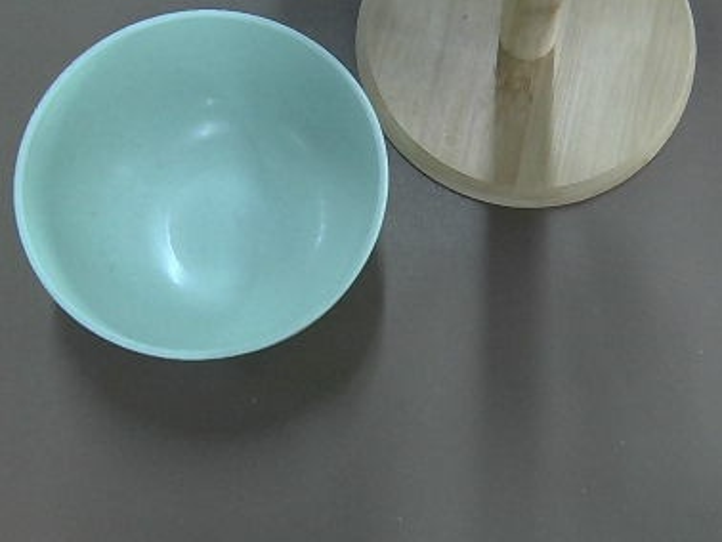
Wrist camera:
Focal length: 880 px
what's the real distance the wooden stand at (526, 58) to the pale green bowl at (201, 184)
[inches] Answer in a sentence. The distance separating the wooden stand at (526, 58) and the pale green bowl at (201, 184) is roughly 5.8in.
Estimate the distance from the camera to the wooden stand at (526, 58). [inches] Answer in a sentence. The depth at the wooden stand at (526, 58) is 15.0in.
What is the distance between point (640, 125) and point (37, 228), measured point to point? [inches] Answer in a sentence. Measured in 3D, the distance from point (640, 125) to point (37, 228) is 9.6in.
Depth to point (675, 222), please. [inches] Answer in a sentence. Relative to the camera, point (675, 222) sits at a depth of 14.7in.
